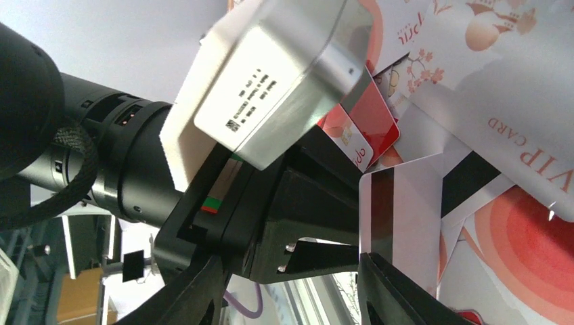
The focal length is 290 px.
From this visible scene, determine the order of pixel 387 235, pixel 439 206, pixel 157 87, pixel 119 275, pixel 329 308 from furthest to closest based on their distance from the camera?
pixel 119 275
pixel 157 87
pixel 329 308
pixel 439 206
pixel 387 235

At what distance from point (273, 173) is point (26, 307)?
4.771 metres

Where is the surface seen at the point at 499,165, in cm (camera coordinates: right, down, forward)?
(7.5, 0.0, 10.2)

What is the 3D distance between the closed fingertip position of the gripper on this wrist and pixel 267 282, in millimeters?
52

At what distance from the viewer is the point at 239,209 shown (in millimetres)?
98

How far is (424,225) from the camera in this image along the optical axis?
0.119 metres

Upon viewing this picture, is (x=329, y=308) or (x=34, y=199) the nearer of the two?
(x=34, y=199)

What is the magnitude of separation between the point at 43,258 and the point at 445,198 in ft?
16.451

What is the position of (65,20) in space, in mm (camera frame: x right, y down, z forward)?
(-363, -235, 468)

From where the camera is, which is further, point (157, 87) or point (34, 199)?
point (157, 87)

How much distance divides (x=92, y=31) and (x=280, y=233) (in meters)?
0.565

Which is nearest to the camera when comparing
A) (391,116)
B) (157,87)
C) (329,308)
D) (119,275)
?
(391,116)

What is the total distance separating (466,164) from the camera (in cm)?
11.4

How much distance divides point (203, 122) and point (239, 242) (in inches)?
1.53

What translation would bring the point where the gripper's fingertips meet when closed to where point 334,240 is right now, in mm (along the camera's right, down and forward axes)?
(16, -4, 20)

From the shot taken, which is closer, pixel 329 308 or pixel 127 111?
pixel 127 111

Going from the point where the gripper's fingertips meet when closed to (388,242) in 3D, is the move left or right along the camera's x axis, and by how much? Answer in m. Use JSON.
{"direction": "right", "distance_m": 0.035}

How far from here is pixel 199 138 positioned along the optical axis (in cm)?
9.4

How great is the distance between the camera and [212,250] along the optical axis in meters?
0.093

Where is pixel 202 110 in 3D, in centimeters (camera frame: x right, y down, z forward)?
(-2.2, -1.4, 7.4)

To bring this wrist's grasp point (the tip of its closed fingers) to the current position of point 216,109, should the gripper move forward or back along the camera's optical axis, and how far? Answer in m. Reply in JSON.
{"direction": "back", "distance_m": 0.023}

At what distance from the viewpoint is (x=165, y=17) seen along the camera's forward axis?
0.514 meters

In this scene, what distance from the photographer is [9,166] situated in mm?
97

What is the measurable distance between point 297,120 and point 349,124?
0.123 metres

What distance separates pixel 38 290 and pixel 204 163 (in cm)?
488.9

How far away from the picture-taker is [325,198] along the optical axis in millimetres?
114

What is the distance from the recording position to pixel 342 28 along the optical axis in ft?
0.204
